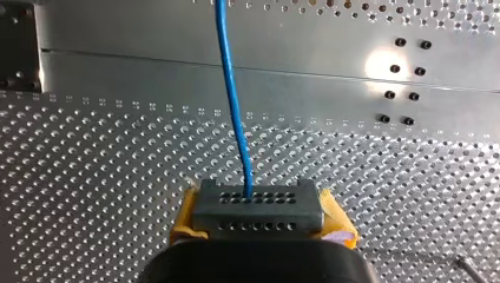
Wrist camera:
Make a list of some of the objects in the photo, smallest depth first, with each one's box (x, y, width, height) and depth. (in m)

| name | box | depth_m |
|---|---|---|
| black metal bracket | [0, 1, 41, 91] | 0.411 |
| black screw | [415, 67, 11, 10] | 0.420 |

